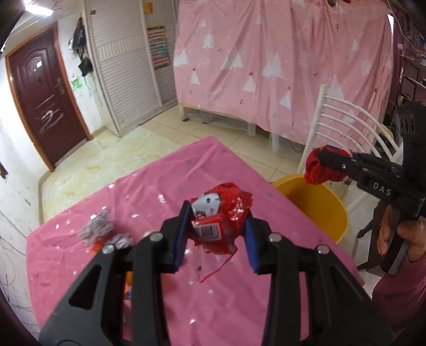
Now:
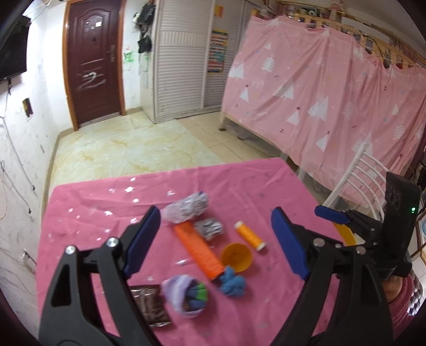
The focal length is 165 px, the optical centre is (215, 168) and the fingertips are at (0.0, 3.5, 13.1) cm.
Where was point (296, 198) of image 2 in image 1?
[228, 178]
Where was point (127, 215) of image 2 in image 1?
[68, 245]
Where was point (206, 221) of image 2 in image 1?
[113, 239]
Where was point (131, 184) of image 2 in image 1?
[68, 216]
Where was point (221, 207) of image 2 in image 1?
[136, 218]
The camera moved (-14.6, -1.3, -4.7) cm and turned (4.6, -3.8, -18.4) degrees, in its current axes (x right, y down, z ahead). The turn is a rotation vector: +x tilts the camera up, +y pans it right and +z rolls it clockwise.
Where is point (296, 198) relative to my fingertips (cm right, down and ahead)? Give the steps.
Match in image 1: (228, 178)
Lens distortion: too large to triangulate
Depth ~ 31.9 cm
Right of the camera ~ 17.5 cm
Down from the camera ~ 6.7 cm
From the fingertips = (right, down, depth) - fingertips = (17.5, 6.7, 31.9) - (0.0, 3.5, 13.1) = (17.5, 3.2, 18.8) cm
If I closed now, would that point be between the fingertips? no
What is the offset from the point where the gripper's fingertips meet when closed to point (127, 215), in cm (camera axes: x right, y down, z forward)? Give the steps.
Match in image 1: (68, 245)
Lens distortion: too large to triangulate
Depth ~ 24.0 cm
Right of the camera ~ -14.8 cm
Down from the camera ~ 7.9 cm
From the fingertips = (right, down, depth) - fingertips = (-14.8, 7.9, 24.0) - (0.0, 3.5, 13.1) = (-14.8, 4.4, 10.9) cm
If I closed now, would that point be between the fingertips? no
